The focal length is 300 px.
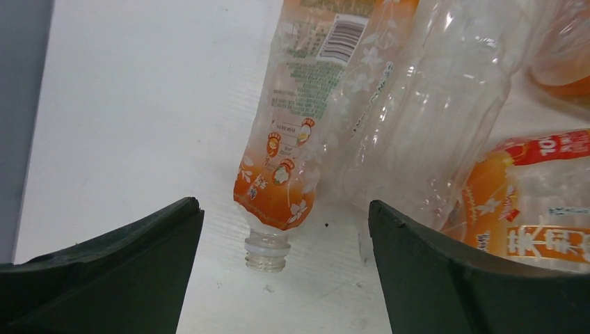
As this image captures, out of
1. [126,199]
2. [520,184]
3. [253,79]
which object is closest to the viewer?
[520,184]

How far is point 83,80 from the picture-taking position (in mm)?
240

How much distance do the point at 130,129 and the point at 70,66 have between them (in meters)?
0.071

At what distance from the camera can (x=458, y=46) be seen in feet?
0.544

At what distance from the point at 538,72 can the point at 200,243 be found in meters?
0.263

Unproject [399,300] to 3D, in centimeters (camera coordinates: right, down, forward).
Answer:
(3.6, 4.4, 10.2)

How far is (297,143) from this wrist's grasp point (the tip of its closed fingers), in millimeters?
41

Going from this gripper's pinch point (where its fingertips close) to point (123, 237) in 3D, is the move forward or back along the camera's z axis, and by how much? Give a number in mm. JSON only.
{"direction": "back", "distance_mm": 56}

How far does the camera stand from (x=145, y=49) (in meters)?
0.230

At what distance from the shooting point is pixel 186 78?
22.9 cm

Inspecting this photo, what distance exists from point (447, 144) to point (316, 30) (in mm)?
102

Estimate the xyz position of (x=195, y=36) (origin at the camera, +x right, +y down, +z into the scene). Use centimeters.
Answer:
(-7.4, -10.1, 22.4)

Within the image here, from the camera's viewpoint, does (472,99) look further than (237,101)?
No

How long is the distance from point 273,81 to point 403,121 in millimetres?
86

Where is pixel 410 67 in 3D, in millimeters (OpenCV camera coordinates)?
(67, -59, 171)

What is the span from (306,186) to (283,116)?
47 mm

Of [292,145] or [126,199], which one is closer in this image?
[292,145]

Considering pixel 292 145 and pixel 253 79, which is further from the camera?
pixel 253 79

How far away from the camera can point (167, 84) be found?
9.12 inches

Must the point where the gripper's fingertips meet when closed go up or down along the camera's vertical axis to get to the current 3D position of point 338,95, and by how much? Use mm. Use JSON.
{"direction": "up", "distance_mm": 60}

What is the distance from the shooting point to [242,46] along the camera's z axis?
22.1cm

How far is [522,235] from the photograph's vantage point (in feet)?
0.565

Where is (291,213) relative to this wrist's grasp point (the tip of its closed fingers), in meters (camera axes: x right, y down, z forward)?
(0.004, 0.007, 0.020)

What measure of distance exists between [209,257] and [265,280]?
49 mm

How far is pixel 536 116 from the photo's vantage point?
0.204 metres

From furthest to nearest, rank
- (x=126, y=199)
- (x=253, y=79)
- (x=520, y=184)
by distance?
(x=126, y=199) > (x=253, y=79) > (x=520, y=184)

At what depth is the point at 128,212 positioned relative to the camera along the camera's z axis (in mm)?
249
